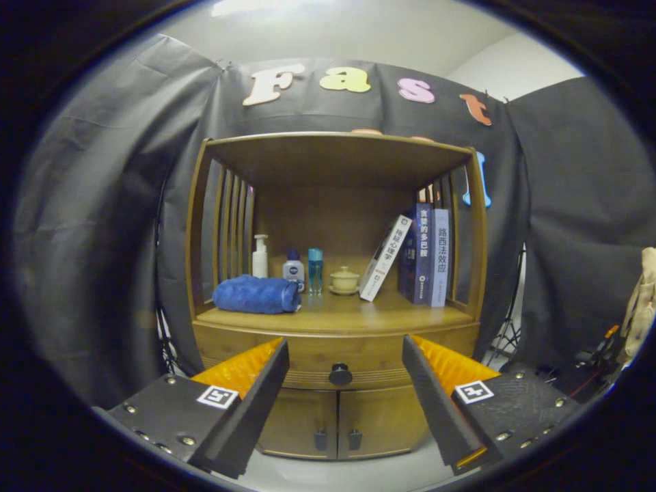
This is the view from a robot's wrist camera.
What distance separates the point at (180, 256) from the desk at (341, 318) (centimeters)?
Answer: approximately 61.6 cm
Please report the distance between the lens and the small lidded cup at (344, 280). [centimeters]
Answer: approximately 58.5 cm
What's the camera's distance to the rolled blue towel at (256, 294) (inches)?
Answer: approximately 15.8 in
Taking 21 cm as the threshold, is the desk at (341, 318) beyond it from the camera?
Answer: yes
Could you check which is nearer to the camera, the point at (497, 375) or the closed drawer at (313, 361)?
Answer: the point at (497, 375)
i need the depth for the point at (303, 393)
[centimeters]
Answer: approximately 31.5 cm
